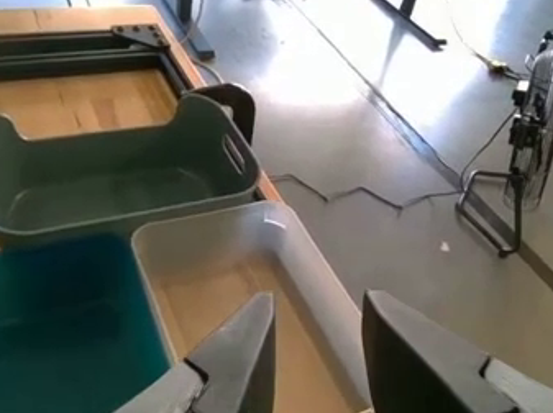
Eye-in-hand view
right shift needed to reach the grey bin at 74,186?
no
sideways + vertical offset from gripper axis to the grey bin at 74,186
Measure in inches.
left 7.6 in, down 3.4 in
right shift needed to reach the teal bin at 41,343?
no
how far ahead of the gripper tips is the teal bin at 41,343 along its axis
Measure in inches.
8.7 in
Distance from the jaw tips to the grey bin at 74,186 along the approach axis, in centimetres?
36.3 cm
